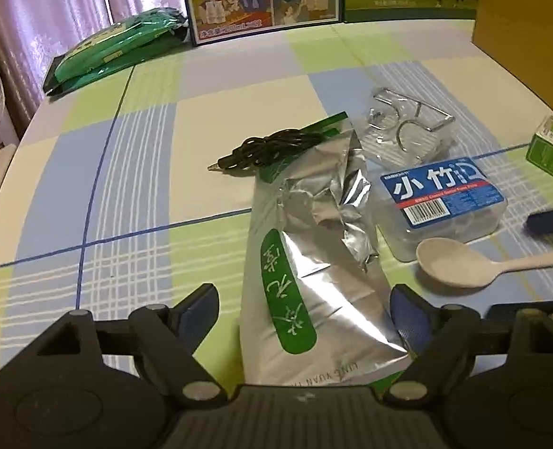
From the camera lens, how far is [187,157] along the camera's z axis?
0.288m

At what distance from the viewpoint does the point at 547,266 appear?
187 mm

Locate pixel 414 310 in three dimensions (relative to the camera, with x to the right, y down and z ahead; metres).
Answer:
(0.047, 0.030, 0.112)

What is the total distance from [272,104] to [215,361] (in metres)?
0.238

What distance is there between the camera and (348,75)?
1.152ft

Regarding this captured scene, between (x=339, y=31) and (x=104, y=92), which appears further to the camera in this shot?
(x=339, y=31)

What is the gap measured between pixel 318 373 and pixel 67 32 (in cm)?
146.5

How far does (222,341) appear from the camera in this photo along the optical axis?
18.8 centimetres

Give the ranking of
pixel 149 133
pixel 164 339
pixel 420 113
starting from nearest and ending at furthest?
pixel 164 339, pixel 420 113, pixel 149 133

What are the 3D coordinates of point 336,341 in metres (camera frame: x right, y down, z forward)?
(0.025, 0.051, 0.146)

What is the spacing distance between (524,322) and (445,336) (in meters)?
0.025

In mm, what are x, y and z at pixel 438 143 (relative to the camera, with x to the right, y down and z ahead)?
(123, -61, 245)

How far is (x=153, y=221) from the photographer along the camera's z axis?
247 millimetres

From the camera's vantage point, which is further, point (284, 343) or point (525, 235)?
point (525, 235)

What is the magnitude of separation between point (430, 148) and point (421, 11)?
1.190 ft

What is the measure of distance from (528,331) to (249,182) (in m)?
0.217

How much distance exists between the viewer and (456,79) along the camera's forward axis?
339 mm

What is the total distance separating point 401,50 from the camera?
38.6cm

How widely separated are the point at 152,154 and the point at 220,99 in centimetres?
9.4

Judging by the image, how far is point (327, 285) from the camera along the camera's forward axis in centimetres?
15.6

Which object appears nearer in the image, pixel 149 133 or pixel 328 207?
pixel 328 207

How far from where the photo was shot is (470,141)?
271 mm

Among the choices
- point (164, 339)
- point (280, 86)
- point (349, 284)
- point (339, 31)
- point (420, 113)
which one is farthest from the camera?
point (339, 31)
